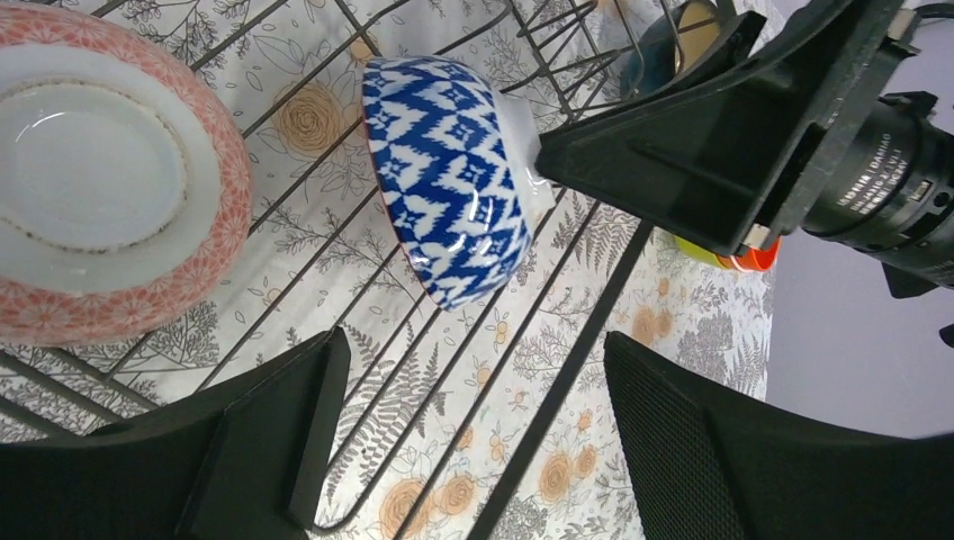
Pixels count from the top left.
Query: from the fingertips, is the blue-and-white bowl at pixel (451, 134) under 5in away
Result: yes
